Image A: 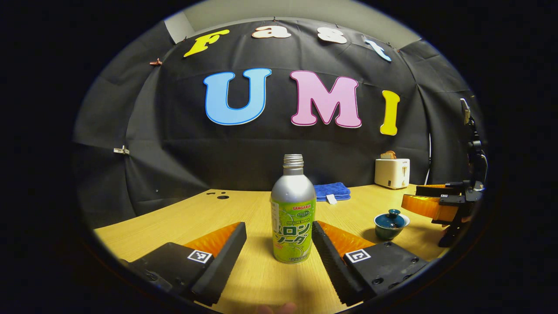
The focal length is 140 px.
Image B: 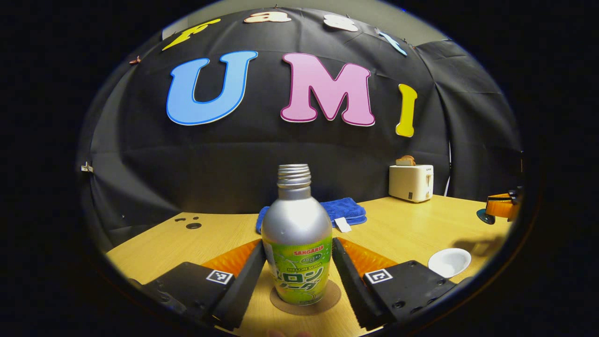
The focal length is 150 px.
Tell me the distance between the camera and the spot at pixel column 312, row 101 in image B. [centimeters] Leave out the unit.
42.1
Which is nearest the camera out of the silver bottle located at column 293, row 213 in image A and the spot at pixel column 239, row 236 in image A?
spot at pixel column 239, row 236 in image A
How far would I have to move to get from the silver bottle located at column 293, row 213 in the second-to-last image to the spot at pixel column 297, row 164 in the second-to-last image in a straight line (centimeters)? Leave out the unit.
6.6
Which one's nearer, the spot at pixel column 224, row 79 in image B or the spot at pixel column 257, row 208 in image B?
spot at pixel column 224, row 79 in image B
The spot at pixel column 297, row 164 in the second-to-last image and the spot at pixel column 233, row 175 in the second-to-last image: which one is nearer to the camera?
spot at pixel column 297, row 164 in the second-to-last image
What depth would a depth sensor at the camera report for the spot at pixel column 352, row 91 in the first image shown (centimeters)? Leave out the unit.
54.4
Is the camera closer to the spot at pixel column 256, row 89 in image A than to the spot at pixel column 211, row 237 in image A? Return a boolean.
false
